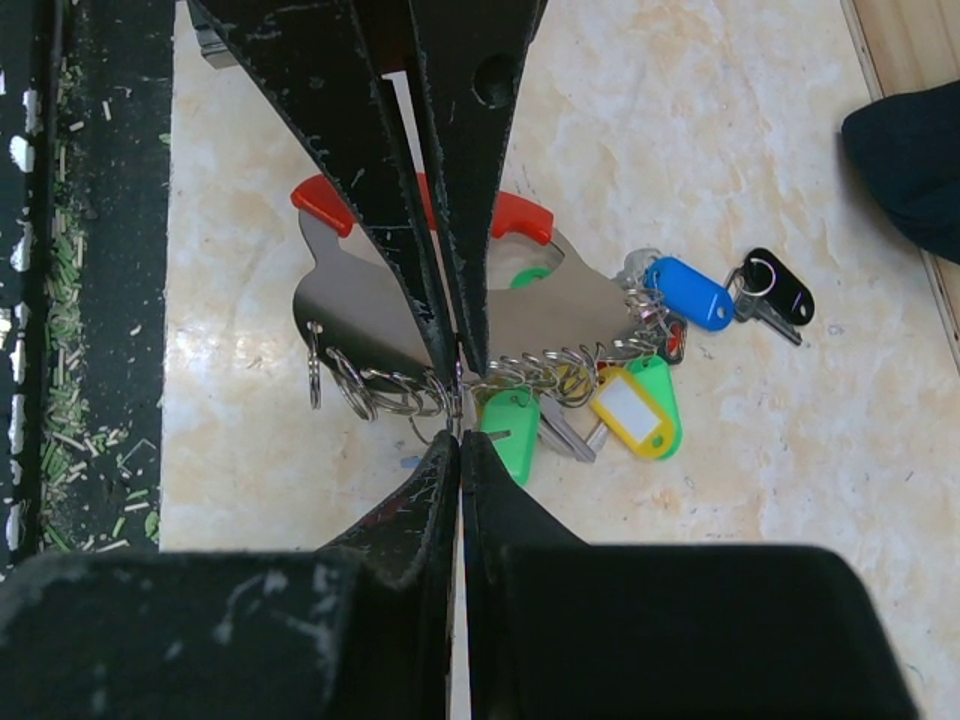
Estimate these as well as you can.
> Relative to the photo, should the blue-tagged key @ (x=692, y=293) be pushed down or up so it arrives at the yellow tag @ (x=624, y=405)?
down
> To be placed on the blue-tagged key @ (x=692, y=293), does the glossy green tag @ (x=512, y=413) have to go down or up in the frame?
up
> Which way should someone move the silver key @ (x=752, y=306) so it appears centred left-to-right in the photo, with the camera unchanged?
left
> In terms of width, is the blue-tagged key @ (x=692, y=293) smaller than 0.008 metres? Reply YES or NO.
NO
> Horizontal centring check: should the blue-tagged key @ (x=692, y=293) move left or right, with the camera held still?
left
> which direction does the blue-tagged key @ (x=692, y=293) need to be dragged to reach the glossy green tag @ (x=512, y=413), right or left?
left
